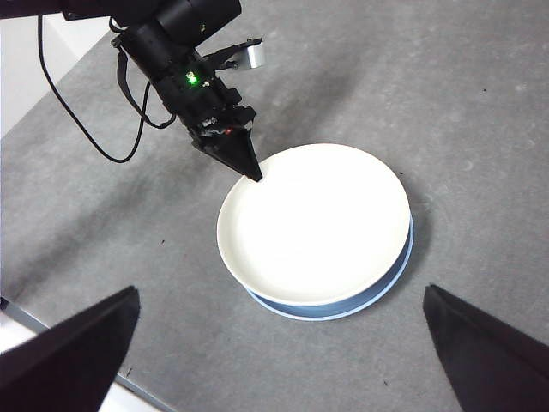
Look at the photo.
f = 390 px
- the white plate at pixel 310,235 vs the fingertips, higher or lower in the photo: Higher.
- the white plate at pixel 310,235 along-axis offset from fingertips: 277 mm.
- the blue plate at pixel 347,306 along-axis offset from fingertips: 206 mm.
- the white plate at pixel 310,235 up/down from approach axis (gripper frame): Down by 112 mm.
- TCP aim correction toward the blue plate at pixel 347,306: Right by 63 mm / down by 153 mm.
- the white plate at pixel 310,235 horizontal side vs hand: Right.
